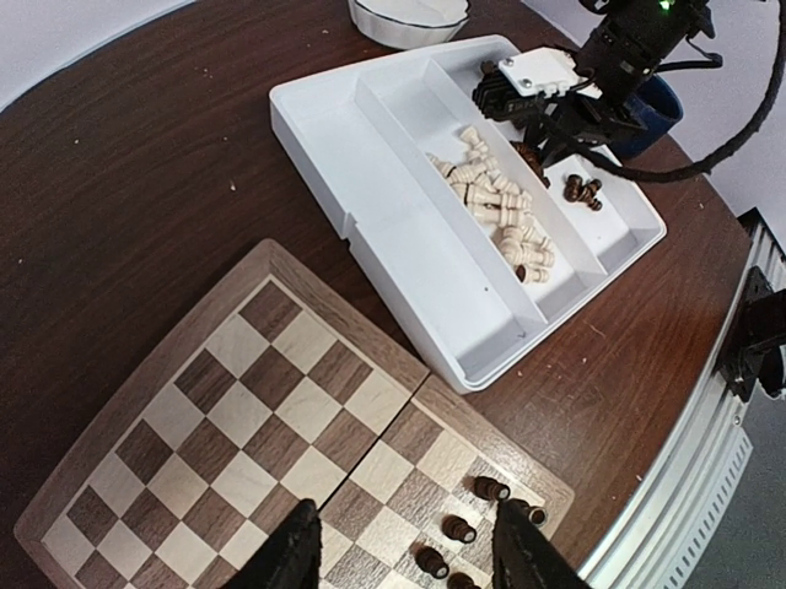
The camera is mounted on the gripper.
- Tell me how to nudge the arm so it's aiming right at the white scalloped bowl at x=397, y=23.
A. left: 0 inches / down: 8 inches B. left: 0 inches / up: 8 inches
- B. left: 0 inches / up: 8 inches
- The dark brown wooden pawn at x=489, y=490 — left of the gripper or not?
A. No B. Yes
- A. No
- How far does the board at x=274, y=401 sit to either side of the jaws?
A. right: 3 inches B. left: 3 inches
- B. left: 3 inches
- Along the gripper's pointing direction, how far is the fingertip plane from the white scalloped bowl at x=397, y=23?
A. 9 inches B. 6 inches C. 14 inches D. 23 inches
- C. 14 inches
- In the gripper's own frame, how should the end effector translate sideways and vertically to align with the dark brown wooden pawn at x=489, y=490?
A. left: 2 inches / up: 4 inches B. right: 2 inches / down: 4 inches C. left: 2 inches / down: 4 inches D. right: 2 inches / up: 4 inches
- B. right: 2 inches / down: 4 inches
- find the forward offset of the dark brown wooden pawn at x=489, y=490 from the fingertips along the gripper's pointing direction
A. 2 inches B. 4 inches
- B. 4 inches
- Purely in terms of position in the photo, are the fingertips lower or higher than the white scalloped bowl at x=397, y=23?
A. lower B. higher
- A. lower
